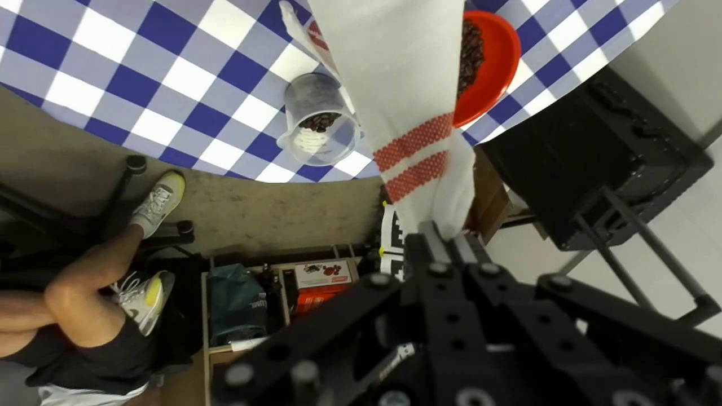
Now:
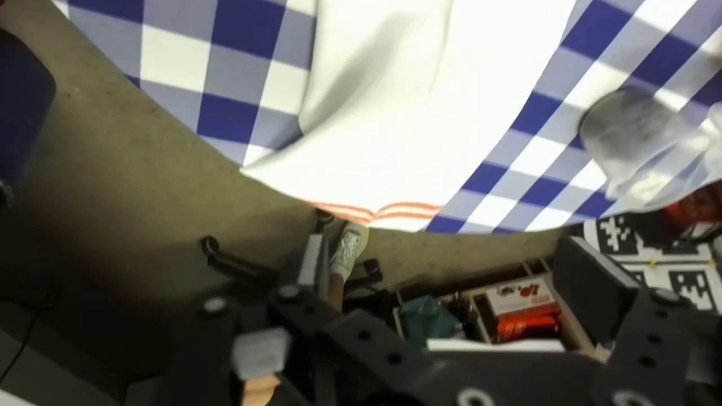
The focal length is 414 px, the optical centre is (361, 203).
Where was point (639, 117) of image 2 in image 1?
[311, 92]
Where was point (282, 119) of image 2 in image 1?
out of view
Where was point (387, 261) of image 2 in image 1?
[202, 225]
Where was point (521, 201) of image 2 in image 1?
[247, 151]
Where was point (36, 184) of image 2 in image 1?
out of view
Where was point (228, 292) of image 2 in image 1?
[9, 234]
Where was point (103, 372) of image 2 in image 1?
out of view
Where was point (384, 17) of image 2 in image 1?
out of view
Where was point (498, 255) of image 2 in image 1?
[313, 235]
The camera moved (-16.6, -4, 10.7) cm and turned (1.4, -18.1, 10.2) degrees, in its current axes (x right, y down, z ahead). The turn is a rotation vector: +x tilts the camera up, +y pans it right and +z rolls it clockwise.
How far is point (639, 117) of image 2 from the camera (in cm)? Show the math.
In image 1: (311, 92)
Lens distortion: small
Corrected for the turn = (311, 92) rotated by (-1.4, 18.1, -10.2) degrees = (424, 101)
Disparity in x = 424 - 639 = -215 px
Pixels from centre = 424 - 361 = 63 px
Depth = (focal length × move right - pixels from centre × move ahead) / disparity = (414 × (-16.6) - 63 × 10.7) / (-215) = (-6872.4 - 674.1) / (-215) = -7546.5 / (-215) = 35.1 cm
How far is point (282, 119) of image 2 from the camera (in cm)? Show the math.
In image 1: out of view, so can't triangulate
Estimated depth ≈ 36.5 cm
